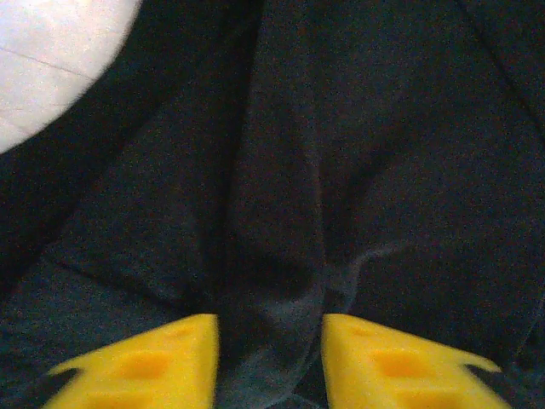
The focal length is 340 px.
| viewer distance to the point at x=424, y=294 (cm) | 18.0 |
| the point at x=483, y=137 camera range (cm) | 17.0 |
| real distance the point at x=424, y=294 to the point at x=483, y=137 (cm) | 8.8 |
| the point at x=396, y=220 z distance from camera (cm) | 15.9 |
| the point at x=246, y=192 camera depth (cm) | 12.2 |
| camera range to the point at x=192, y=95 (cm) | 11.4 |
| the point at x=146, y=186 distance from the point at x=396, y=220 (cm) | 11.3 |
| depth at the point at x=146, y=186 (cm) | 11.5 |
